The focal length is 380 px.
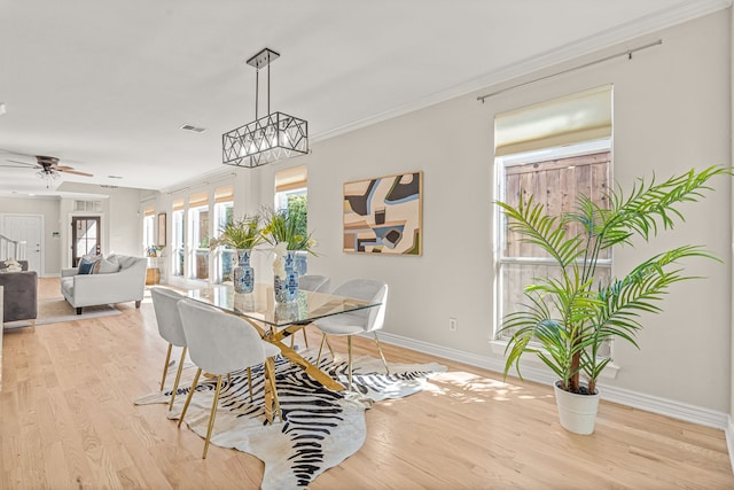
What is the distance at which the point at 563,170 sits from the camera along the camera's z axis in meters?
2.89

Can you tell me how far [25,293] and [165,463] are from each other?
403 cm

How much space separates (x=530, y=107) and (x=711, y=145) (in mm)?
1171

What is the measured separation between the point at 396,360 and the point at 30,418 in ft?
8.57

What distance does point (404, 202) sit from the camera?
386 centimetres

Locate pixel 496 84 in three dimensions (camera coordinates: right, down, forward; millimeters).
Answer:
(1090, -1357, 3176)

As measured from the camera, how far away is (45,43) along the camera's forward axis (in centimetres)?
254

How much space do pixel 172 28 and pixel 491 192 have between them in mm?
2616

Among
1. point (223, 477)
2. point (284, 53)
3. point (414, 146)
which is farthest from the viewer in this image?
point (414, 146)

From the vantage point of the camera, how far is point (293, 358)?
8.51 feet

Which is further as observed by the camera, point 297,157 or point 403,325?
point 297,157

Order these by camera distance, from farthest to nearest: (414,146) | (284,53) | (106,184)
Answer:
(106,184) → (414,146) → (284,53)

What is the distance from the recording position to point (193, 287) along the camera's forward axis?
8148 millimetres

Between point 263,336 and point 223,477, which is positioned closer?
point 223,477

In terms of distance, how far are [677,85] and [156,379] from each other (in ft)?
13.9

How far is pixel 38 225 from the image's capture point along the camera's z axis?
1068 cm

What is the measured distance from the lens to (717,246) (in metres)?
2.23

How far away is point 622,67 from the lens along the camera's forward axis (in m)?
2.56

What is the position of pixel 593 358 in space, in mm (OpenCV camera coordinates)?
(1301, 652, 2158)

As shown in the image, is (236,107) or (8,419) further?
(236,107)

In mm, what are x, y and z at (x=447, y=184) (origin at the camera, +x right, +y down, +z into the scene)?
(759, -571, 3529)

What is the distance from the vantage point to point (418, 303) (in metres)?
3.80

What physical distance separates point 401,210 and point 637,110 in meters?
2.07
